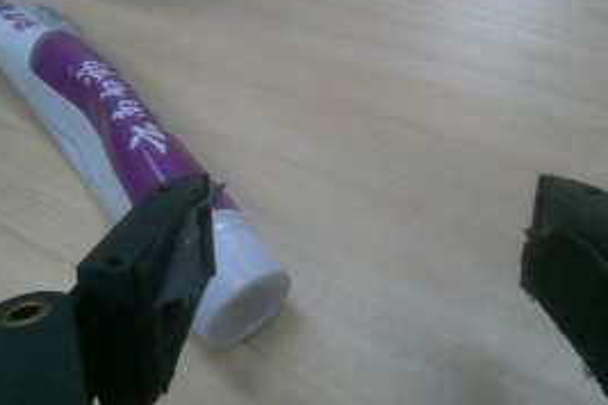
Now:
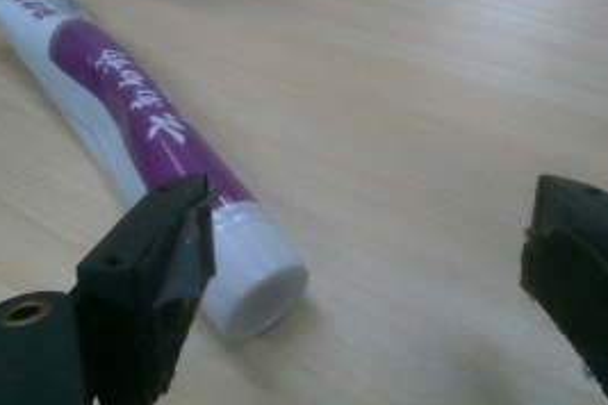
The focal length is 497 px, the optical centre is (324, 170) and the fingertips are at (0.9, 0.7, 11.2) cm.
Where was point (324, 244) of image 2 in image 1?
[306, 250]
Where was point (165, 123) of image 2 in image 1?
[146, 132]
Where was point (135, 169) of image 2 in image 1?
[117, 179]
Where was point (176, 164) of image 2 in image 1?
[158, 174]
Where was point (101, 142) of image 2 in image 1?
[83, 152]
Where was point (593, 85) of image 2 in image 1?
[569, 90]
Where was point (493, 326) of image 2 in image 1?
[473, 328]
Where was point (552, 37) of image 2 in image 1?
[529, 44]
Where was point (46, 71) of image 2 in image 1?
[28, 82]
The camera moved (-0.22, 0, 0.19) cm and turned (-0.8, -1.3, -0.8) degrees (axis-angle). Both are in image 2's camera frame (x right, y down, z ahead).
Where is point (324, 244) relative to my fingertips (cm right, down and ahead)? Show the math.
Same point in image 1: (306, 250)
Lens distortion: small
With the camera's turn undone = (306, 250) rotated by (0.8, 1.3, 0.8) degrees = (316, 243)
Disparity in x = 316 − 324 = -8 px, too small to triangulate
Depth by eye ≈ 15.1 cm
Right of the camera = (x − centre x) × depth / focal length = (324 − 324) × 15.1 / 497 = 0.0 cm
Down from the camera = (y − centre y) × depth / focal length = (244 − 170) × 15.1 / 497 = 2.2 cm
From the fingertips = (right, down, depth) − fingertips = (0.0, 2.2, 15.1) − (0.9, 0.7, 11.2) = (-0.9, 1.5, 3.9) cm
Between the fingers? no
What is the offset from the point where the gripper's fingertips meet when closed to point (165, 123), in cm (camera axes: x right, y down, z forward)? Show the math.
Same point in image 1: (146, 132)
Lens distortion: small
With the camera's turn undone = (146, 132) rotated by (0.8, 1.3, 0.8) degrees = (159, 123)
Disparity in x = 159 − 165 = -6 px, too small to triangulate
Depth by eye ≈ 14.0 cm
Right of the camera = (x − centre x) × depth / focal length = (165 − 324) × 14.0 / 497 = -4.5 cm
Down from the camera = (y − centre y) × depth / focal length = (123 − 170) × 14.0 / 497 = -1.3 cm
From the fingertips = (right, down, depth) − fingertips = (-4.5, -1.3, 14.0) − (0.9, 0.7, 11.2) = (-5.4, -2.0, 2.8) cm
Between the fingers? no
